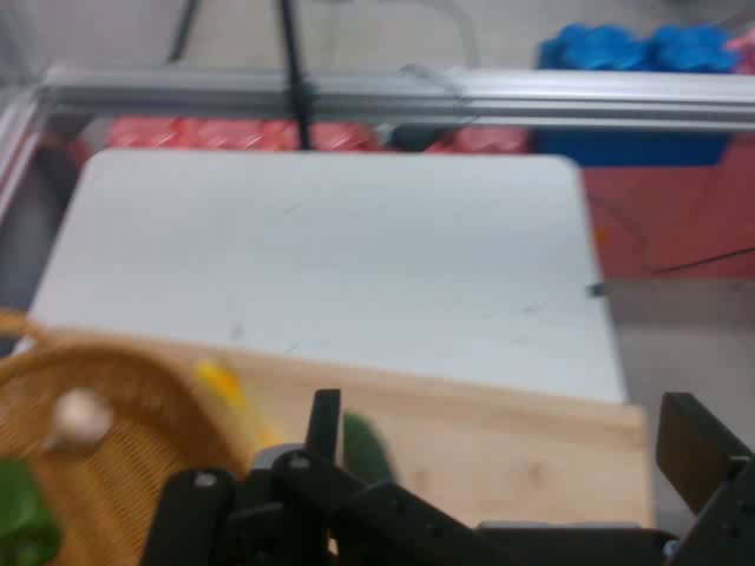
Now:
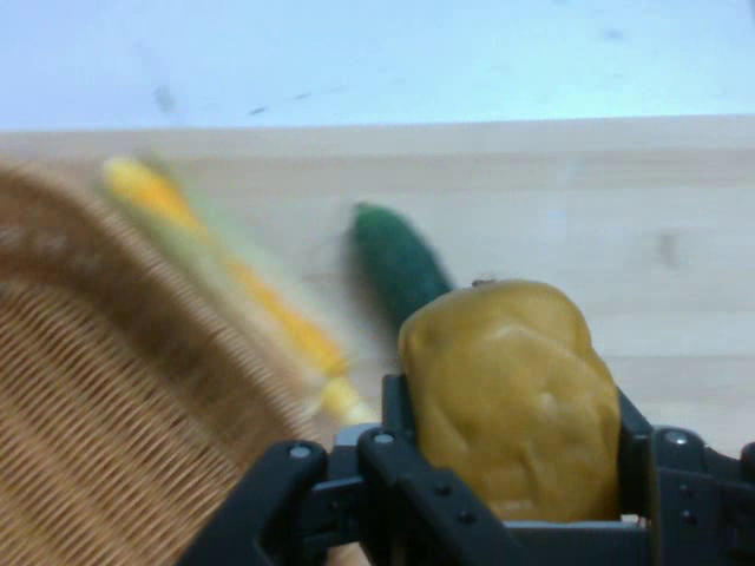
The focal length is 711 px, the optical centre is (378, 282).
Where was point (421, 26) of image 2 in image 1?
[407, 312]
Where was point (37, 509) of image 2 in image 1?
out of view
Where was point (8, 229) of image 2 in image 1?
[130, 388]
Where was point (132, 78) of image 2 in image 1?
[224, 314]
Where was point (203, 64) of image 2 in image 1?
[269, 312]
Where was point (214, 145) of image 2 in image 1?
[263, 361]
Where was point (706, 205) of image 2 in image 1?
[566, 452]
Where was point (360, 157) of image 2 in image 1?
[352, 383]
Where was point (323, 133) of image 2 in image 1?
[333, 365]
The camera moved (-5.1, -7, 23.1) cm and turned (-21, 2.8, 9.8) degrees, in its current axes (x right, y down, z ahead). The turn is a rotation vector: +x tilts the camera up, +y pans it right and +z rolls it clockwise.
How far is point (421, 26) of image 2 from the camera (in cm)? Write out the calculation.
In image 1: (407, 312)
Lens distortion: small
Corrected for the turn = (407, 312) rotated by (21, -2.8, -9.8) degrees = (354, 42)
Disparity in x = 354 − 421 = -67 px
Pixels from centre = 354 − 378 = -24 px
Depth = (focal length × move right − pixels from centre × move ahead) ÷ disparity = (711 × (-5.1) − (-24) × 23.1) ÷ (-67) = (-3626.1 − (-554.4)) ÷ (-67) = -3071.7 ÷ (-67) = 45.8 cm
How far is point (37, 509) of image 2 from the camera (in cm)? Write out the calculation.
In image 1: out of view, so can't triangulate
Estimated depth ≈ 37.4 cm
